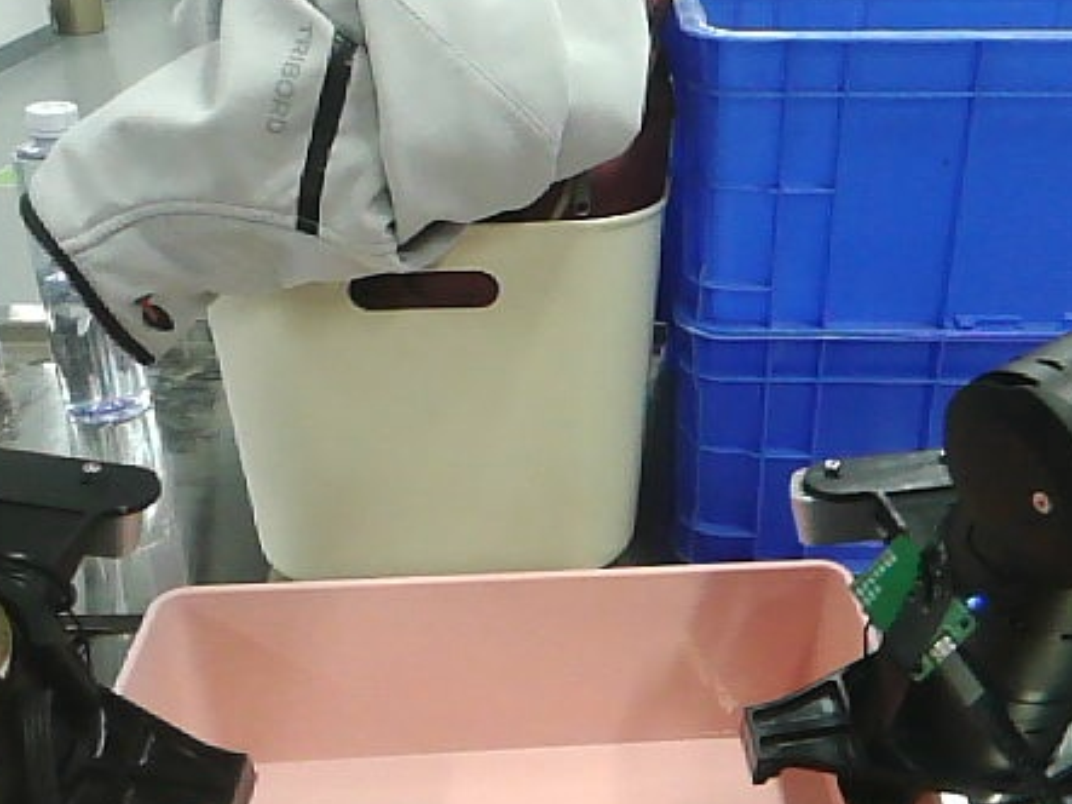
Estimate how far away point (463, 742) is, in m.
0.589
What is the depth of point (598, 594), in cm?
56.0
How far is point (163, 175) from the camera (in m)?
0.506
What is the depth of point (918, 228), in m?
0.622
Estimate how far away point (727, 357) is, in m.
0.660
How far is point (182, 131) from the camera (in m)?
0.495
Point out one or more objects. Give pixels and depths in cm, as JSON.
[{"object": "pink plastic bin", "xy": [451, 768], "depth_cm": 58.4}, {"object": "dark red garment", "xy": [635, 185], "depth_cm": 63.8}, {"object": "green circuit board", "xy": [894, 575], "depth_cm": 37.8}, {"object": "grey jacket", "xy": [393, 30], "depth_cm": 48.1}, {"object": "clear water bottle", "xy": [105, 393], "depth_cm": 89.4}, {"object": "cream plastic basket", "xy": [475, 405], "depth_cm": 65.0}]
